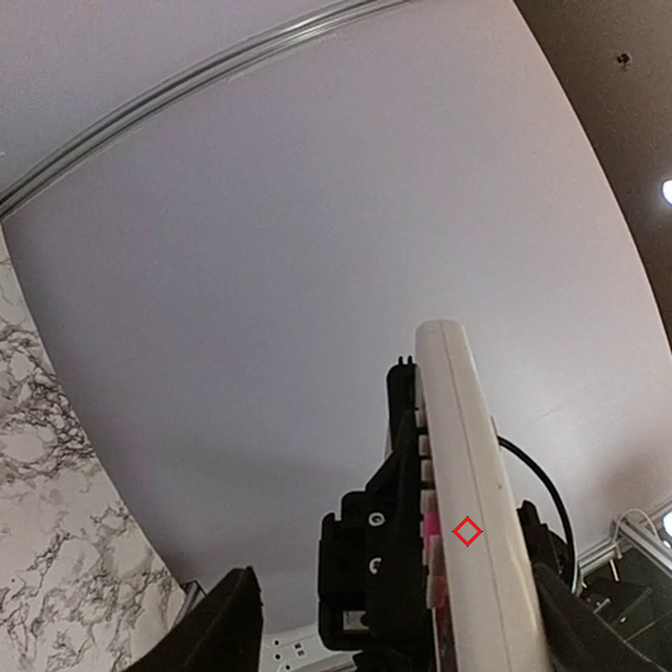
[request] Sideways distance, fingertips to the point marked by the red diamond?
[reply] Right: 1.5 centimetres.
